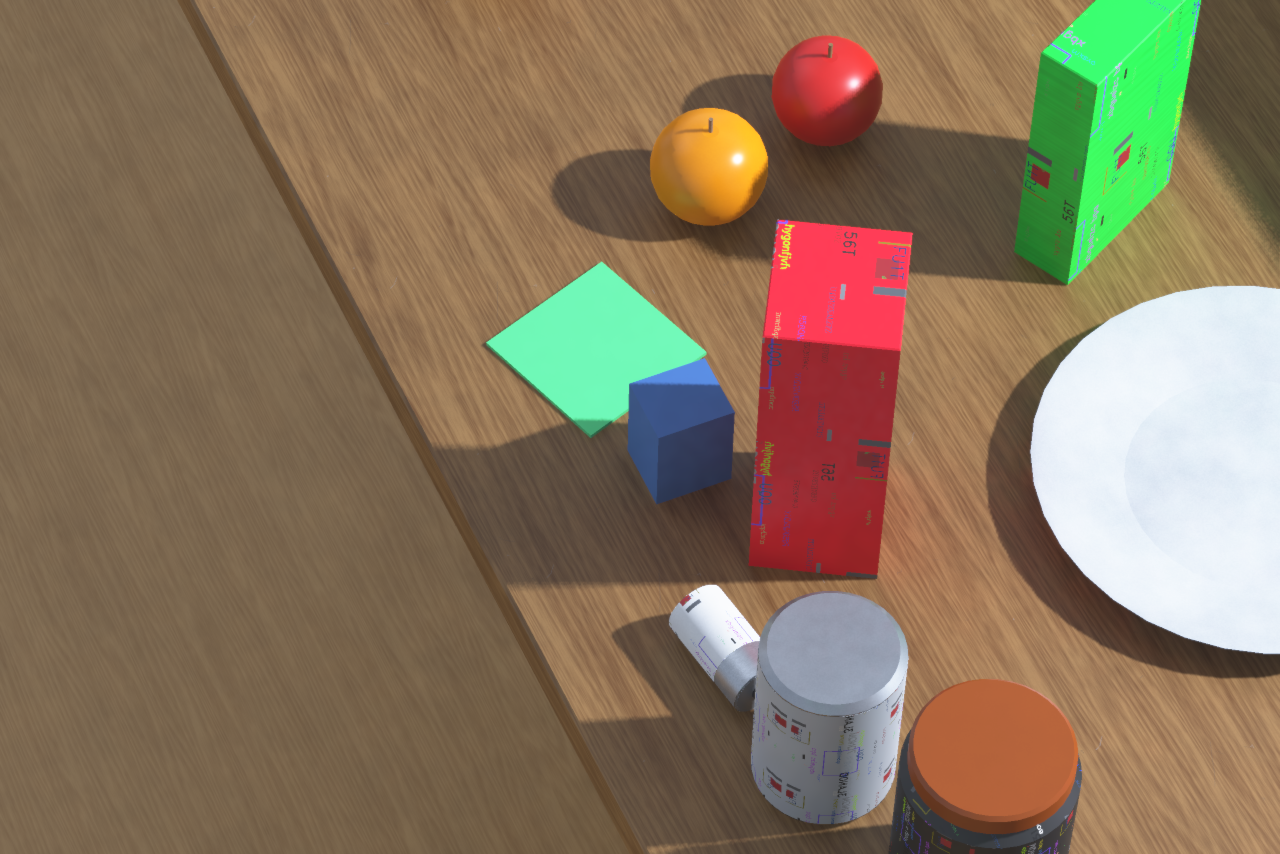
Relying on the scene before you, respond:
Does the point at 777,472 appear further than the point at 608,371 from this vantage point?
No

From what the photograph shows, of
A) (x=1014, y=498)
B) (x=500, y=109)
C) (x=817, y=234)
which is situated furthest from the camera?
(x=500, y=109)

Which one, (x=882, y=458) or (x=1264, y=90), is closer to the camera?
(x=882, y=458)

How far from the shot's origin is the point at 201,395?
3.070 m

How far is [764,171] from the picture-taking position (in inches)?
93.29

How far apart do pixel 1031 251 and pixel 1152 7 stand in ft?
0.564

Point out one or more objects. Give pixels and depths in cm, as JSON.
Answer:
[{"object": "tile", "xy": [593, 347], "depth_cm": 233.9}, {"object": "block", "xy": [680, 431], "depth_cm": 223.5}]

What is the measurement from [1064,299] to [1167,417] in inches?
3.88

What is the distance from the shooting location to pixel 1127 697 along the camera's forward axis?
2209mm

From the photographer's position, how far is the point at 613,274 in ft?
7.774

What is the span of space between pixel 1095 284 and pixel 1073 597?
0.700ft

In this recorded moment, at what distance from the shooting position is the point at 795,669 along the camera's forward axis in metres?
2.085

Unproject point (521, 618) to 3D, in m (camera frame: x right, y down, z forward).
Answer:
(-0.062, 0.101, 2.235)

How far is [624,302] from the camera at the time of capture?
2.358 metres

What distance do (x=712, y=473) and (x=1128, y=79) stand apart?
1.003 feet

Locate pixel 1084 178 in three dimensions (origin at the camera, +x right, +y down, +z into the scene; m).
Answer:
(0.240, -0.134, 2.298)

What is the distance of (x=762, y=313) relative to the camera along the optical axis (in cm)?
235.8

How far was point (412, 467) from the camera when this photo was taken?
3034 millimetres
